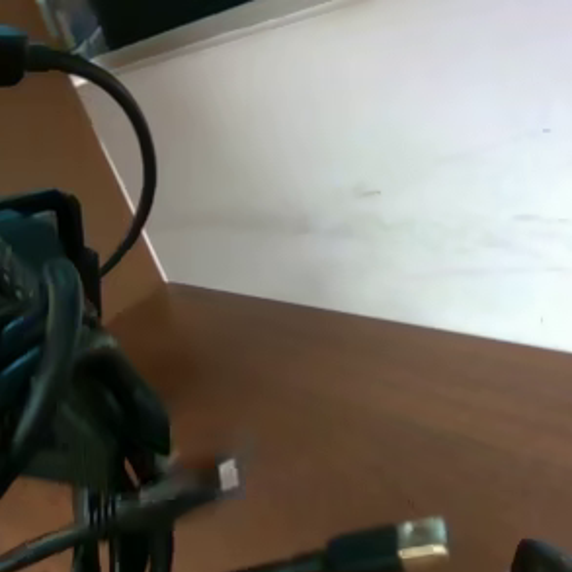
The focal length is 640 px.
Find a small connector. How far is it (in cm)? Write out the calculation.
Location: (373, 553)
Endpoints: (324, 562), (445, 540)
Size in the image = √((445 - 324)² + (562 - 540)²) = 123 px
Physical size ≈ 3.1 cm
Depth = focal length × physical size / size in the image = 640 × 3.1 / 123 = 16.1 cm
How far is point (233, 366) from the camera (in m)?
0.84
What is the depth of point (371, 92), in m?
0.63
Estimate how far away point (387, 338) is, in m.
0.77
